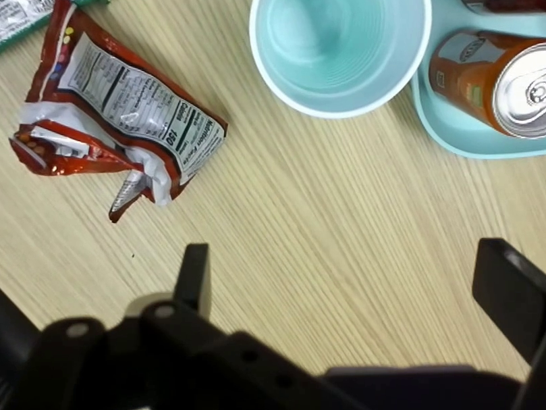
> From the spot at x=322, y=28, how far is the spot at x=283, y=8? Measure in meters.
A straight line from the spot at x=322, y=28 to the spot at x=283, y=8 would be 0.032 m long.
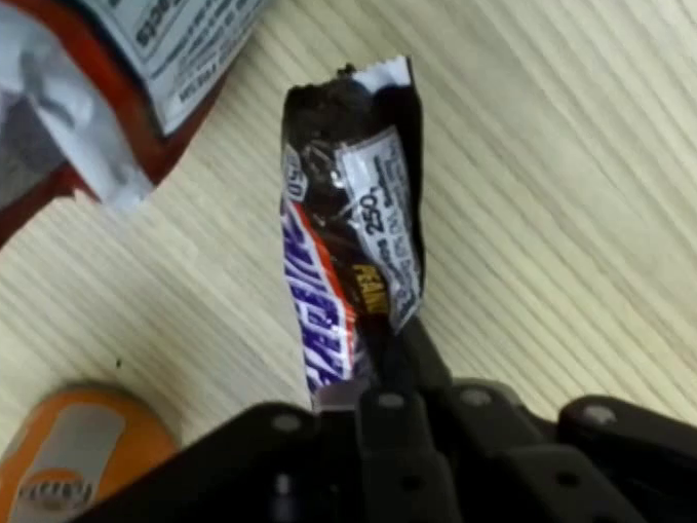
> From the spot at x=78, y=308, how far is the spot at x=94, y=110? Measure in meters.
A straight line from the spot at x=78, y=308 to the spot at x=94, y=110 would be 0.106 m long.
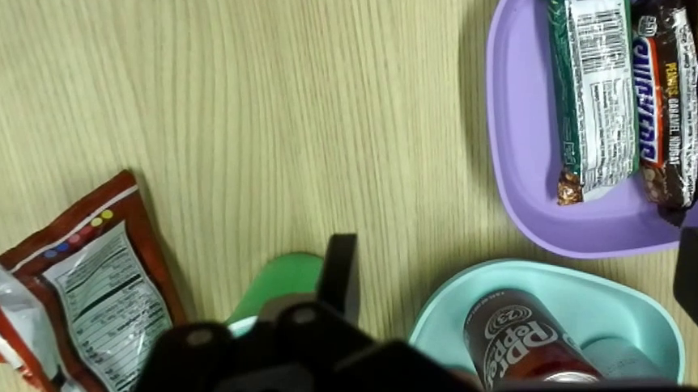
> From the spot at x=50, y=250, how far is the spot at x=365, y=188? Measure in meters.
A straight line from the spot at x=50, y=250 to the spot at x=365, y=188 would be 0.167 m long.
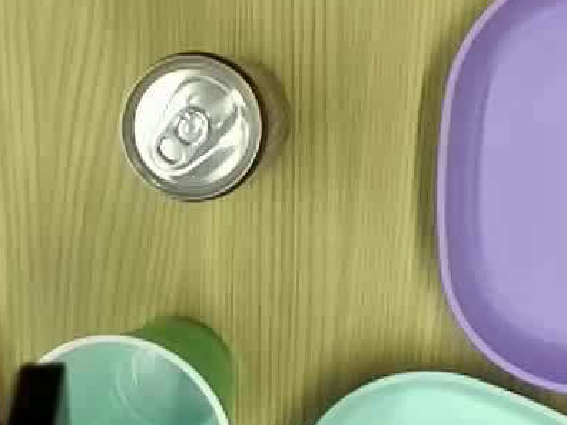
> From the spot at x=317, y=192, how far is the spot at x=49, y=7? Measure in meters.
A straight line from the spot at x=317, y=192 to the spot at x=49, y=7 would be 0.155 m long.
